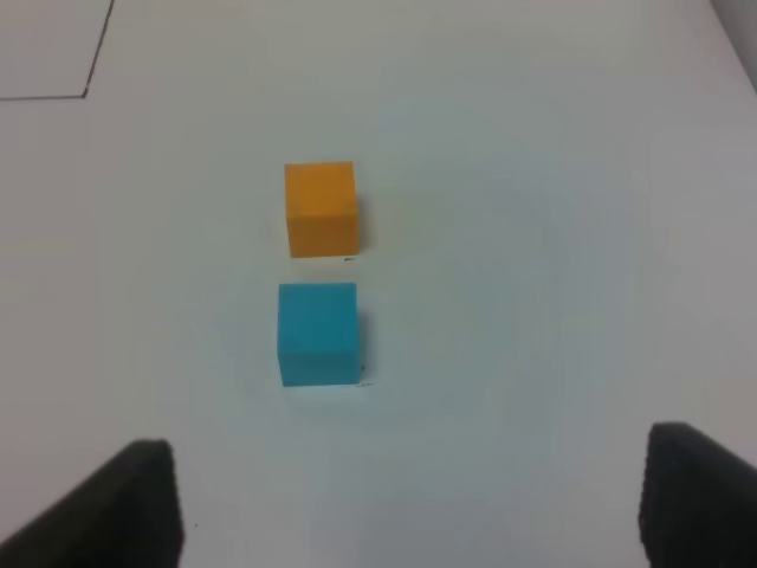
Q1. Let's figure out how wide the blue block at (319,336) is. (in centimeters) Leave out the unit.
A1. 4.0

